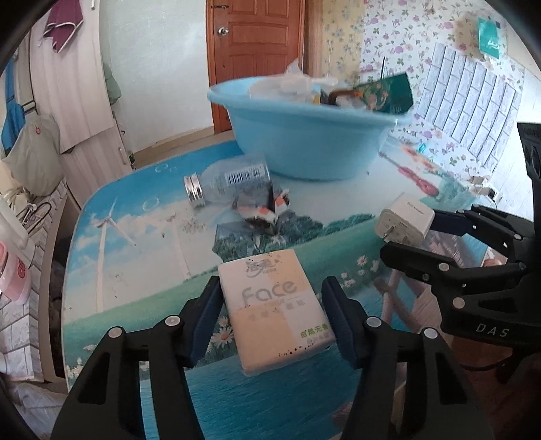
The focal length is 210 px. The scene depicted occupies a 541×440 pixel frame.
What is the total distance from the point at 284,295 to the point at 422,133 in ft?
5.013

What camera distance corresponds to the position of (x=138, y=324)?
0.382 feet

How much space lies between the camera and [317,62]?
1.380m

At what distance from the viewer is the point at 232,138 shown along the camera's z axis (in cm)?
152.3

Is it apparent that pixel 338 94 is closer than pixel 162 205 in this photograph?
Yes

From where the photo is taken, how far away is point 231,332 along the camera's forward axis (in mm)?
119

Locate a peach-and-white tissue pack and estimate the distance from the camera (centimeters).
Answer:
(274, 311), 9.3 centimeters

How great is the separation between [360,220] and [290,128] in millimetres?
107

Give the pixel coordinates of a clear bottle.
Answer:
[229, 182]

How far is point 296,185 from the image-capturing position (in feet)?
0.730

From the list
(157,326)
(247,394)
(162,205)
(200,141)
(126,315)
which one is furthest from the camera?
(200,141)

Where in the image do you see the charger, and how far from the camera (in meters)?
(404, 219), 0.125 meters

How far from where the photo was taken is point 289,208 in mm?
198

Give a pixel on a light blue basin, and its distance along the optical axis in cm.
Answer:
(304, 148), 18.1 cm

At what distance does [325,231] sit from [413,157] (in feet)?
0.918

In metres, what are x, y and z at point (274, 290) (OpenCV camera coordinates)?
(0.001, 0.032, 0.102)

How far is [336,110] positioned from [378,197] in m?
0.125

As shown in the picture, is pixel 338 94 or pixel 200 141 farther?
pixel 200 141

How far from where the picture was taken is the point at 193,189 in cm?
17.4

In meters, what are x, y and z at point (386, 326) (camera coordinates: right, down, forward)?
(0.046, 0.040, 0.068)

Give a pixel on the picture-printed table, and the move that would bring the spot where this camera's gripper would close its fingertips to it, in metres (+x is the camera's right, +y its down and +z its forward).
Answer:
(135, 237), offset (-0.134, -0.025, 0.042)

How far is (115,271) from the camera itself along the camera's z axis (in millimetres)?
145
